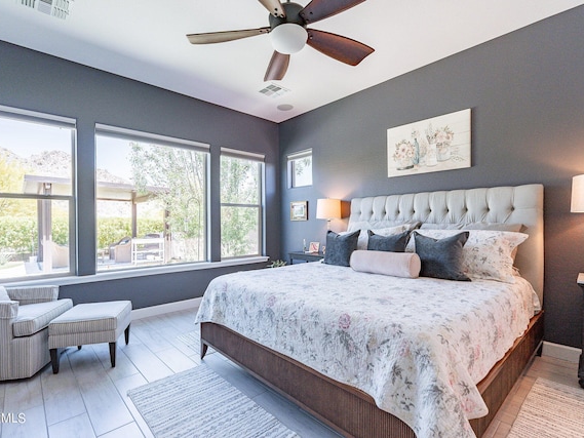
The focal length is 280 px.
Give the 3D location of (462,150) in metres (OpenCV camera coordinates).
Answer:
(1.85, -0.75, 3.18)

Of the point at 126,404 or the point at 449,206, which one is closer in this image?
the point at 126,404

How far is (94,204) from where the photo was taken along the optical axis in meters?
3.30

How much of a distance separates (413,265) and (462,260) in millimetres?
407

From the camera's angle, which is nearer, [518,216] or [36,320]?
[36,320]

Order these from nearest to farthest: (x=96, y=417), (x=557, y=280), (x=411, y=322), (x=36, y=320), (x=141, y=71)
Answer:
(x=411, y=322) → (x=96, y=417) → (x=36, y=320) → (x=557, y=280) → (x=141, y=71)

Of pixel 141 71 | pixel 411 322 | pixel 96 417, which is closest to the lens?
pixel 411 322

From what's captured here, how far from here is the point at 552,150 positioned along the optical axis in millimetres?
2687

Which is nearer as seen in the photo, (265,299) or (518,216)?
(265,299)

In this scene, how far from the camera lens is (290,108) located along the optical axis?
4.64 metres

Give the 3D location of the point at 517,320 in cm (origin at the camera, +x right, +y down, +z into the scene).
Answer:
(157, 71, 205)

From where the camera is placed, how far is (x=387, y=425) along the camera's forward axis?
52.4 inches

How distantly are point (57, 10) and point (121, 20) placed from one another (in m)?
0.49

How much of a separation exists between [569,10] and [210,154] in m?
4.19

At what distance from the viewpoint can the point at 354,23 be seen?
8.62ft

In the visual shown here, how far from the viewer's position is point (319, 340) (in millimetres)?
1600

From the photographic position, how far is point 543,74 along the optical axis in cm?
272

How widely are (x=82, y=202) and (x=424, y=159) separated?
4.08 metres

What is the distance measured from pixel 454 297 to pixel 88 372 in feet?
9.28

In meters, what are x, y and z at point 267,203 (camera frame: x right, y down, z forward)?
(-0.46, -0.28, 5.17)

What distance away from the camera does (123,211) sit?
362cm

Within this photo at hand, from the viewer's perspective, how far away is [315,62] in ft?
10.8

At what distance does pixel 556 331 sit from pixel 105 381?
3898mm
